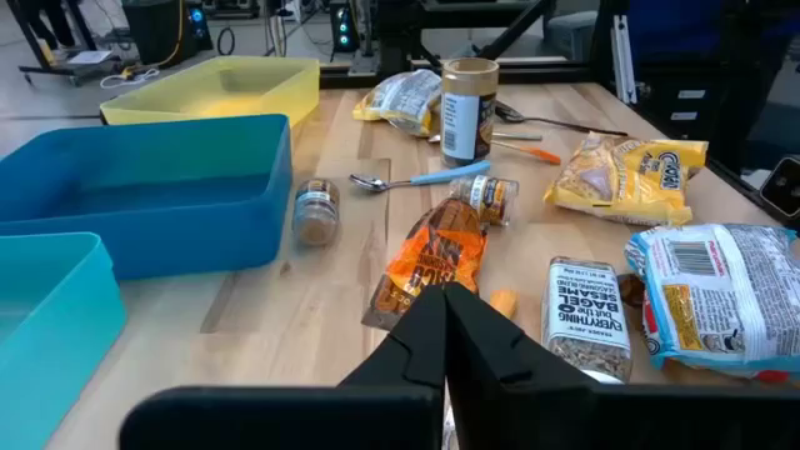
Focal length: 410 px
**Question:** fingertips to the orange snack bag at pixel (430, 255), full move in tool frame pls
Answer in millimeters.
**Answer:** Right 10mm / down 72mm / forward 193mm.

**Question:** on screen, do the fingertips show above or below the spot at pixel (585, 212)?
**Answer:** Below.

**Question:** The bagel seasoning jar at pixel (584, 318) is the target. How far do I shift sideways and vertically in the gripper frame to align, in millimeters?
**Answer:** Right 94mm / down 73mm.

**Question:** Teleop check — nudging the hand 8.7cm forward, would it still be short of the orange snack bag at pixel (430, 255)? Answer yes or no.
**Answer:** Yes.

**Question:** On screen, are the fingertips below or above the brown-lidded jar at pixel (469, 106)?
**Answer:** Below.

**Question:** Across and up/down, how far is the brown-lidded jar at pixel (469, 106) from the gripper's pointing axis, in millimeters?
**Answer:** Right 57mm / up 31mm.

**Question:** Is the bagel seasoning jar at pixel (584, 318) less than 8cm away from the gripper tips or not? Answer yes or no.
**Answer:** No.

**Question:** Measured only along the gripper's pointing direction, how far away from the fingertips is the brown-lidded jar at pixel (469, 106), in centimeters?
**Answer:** 34.5cm.

